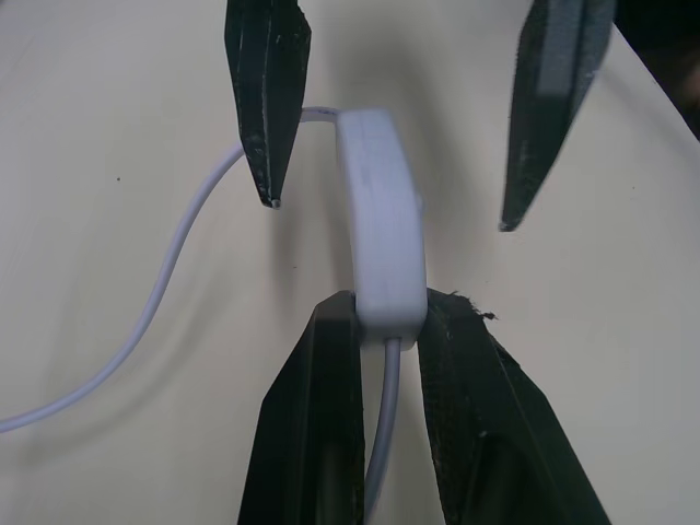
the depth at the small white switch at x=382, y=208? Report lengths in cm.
8.4 cm
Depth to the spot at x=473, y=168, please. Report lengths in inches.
7.5 in
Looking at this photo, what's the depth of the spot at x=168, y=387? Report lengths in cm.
16.0 cm
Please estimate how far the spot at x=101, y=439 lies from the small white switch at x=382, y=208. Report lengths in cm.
13.9 cm
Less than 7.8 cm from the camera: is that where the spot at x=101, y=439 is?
no
